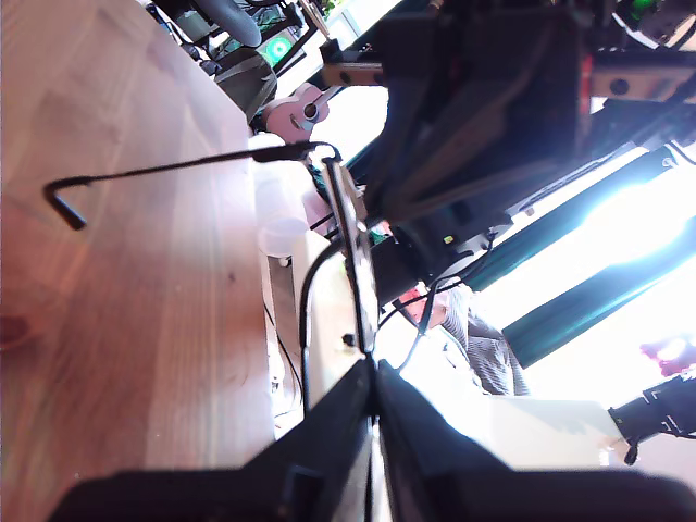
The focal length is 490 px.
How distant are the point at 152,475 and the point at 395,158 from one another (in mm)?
132

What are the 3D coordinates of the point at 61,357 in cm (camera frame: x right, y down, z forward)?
(-11.4, 3.5, 19.2)

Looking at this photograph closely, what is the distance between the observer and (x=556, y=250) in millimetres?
3538

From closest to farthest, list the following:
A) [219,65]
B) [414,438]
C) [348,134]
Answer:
[414,438] → [219,65] → [348,134]

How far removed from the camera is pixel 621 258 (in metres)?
3.283

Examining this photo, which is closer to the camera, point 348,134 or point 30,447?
point 30,447

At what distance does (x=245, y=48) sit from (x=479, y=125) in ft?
9.392

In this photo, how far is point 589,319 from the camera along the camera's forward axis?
128.10 inches

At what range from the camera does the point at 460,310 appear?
3.418 metres

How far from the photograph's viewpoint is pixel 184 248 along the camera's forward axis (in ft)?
1.020

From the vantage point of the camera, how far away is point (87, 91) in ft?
1.038

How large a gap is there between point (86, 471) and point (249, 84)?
2.908m

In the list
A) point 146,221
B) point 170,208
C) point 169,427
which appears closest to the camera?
point 169,427

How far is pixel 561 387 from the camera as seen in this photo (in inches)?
129.88

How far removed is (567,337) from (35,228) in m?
3.505

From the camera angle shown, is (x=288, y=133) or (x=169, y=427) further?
(x=288, y=133)

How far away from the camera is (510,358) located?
347.9 centimetres

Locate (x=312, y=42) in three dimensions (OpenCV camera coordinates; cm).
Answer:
(-26.2, -137.1, 302.3)

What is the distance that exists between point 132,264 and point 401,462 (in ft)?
0.703

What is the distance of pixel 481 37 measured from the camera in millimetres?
176

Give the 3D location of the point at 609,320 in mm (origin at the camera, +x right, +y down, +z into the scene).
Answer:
(1663, 349, 3238)

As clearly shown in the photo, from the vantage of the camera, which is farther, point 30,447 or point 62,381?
point 62,381

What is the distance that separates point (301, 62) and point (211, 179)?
304.1 centimetres
